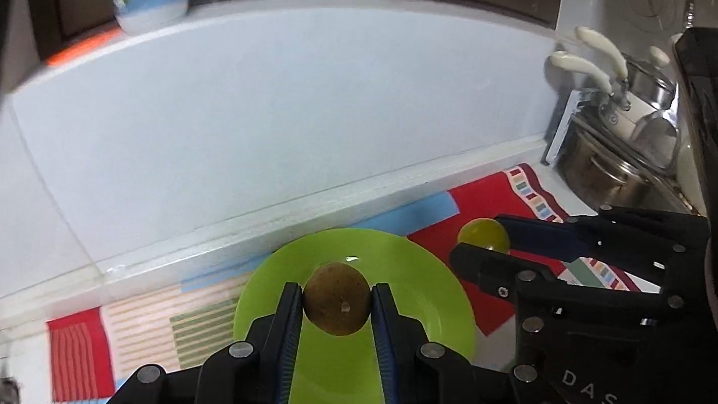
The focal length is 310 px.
Prompt: Does the brown fruit seen at (337,305) exceed the width that fits between gripper fingers opened to 0.01m?
Response: yes

Prompt: Depth from the camera, the brown fruit seen at (337,305) as reference: is the green plate seen at (421,290) farther or closer?
Response: farther

